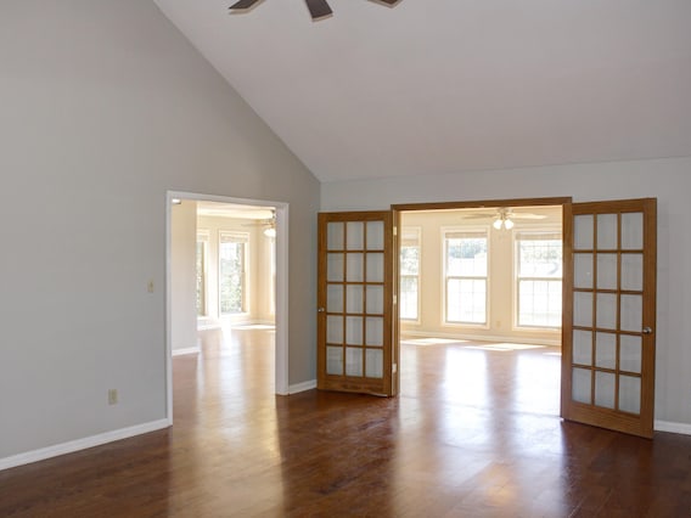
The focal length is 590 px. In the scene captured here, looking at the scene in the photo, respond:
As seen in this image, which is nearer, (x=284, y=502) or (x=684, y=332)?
(x=284, y=502)

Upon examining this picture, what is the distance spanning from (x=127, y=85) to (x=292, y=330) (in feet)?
10.00

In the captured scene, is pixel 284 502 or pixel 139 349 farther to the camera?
pixel 139 349

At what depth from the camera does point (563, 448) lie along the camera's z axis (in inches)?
184

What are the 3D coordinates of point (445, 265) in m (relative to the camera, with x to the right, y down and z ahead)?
(1.92, 0.13, 11.36)

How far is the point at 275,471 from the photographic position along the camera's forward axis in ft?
13.3

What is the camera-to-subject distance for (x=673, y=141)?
16.3 ft

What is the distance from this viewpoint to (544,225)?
10529mm

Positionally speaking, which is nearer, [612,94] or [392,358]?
[612,94]

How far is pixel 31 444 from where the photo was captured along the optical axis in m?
4.18

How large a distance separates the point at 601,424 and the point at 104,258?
445 centimetres

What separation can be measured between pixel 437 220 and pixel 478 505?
26.9ft

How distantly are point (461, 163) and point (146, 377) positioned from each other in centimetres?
363

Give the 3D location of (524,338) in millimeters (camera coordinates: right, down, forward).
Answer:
(3205, 1425, 10637)

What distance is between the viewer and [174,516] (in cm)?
332

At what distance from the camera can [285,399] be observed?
6141mm

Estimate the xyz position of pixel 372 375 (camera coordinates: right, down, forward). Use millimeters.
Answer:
(303, 1291, 6562)

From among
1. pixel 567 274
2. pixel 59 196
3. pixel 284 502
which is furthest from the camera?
pixel 567 274

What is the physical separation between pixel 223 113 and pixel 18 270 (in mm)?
2435

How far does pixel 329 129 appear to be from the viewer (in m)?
6.03

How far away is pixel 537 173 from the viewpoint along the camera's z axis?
572cm

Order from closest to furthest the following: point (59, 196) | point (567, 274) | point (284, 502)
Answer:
point (284, 502) < point (59, 196) < point (567, 274)

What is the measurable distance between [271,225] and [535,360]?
6.03 m
